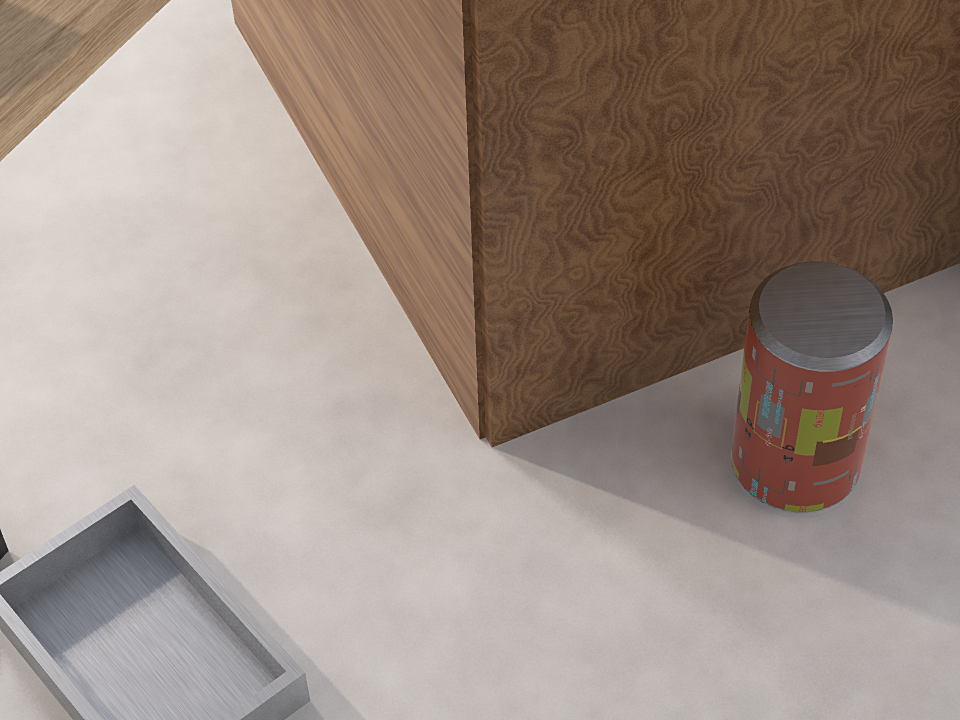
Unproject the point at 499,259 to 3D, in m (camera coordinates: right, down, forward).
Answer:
(0.009, -0.046, 0.897)

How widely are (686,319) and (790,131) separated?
4.84 inches

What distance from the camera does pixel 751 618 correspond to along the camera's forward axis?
0.939 m

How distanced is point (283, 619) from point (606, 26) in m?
0.330

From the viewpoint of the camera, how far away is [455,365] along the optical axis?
3.287ft

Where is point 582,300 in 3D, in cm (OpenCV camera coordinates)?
(5.0, -2.9, 94.9)

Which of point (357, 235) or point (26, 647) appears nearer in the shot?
point (26, 647)

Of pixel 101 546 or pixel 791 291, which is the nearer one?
pixel 791 291

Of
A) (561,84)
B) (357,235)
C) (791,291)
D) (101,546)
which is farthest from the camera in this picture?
(357,235)

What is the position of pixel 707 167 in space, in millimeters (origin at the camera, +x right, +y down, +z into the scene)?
(107, -90, 916)

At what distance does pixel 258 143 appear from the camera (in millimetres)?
1150

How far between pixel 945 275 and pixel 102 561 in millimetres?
479

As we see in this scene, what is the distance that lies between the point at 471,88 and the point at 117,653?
326mm

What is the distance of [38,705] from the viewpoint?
919 millimetres

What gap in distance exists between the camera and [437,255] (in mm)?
957

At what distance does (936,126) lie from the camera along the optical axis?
97.4 cm

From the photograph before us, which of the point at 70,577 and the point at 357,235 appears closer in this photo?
the point at 70,577

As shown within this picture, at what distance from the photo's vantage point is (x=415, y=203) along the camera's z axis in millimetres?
961

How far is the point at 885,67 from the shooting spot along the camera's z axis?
92.1 cm

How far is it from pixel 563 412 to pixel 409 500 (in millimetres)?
94

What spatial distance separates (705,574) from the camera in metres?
0.955

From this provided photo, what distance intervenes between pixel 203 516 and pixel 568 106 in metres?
0.295

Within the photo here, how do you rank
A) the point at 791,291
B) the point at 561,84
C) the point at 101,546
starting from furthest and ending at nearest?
the point at 101,546 → the point at 791,291 → the point at 561,84
